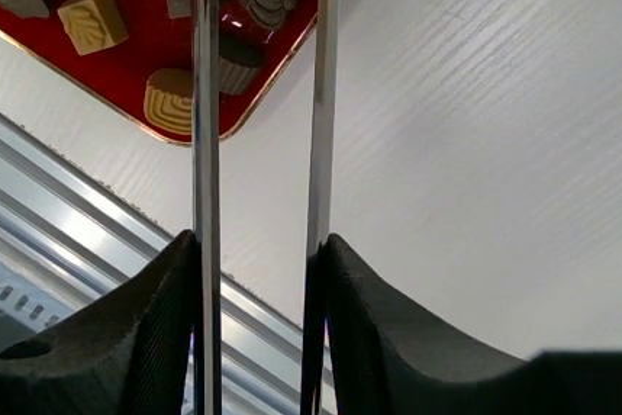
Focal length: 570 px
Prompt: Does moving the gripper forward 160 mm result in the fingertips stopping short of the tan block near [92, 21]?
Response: no

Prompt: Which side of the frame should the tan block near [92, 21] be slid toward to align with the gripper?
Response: right

